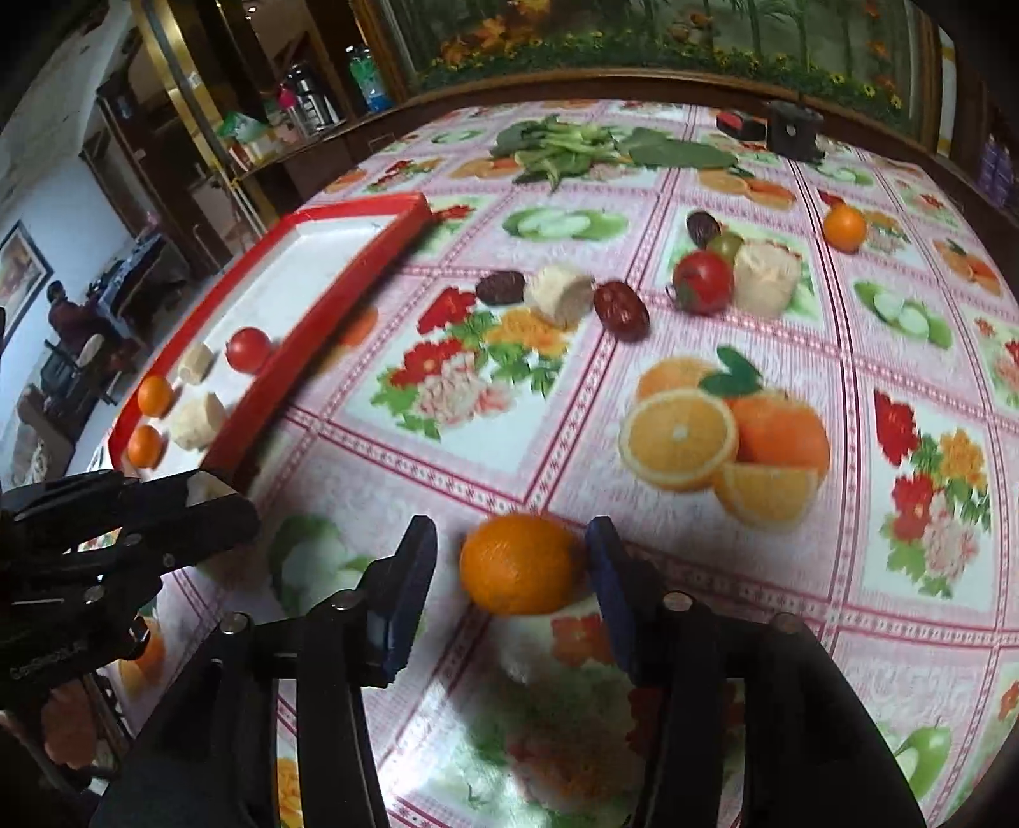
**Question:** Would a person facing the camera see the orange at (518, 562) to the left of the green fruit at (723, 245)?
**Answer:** no

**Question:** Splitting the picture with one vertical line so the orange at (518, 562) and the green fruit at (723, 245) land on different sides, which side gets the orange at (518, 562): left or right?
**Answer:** left

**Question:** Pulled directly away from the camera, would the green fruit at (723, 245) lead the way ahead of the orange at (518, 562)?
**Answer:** yes

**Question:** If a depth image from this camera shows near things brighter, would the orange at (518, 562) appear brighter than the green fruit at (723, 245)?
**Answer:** yes

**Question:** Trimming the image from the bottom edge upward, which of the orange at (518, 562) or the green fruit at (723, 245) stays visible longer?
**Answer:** the green fruit

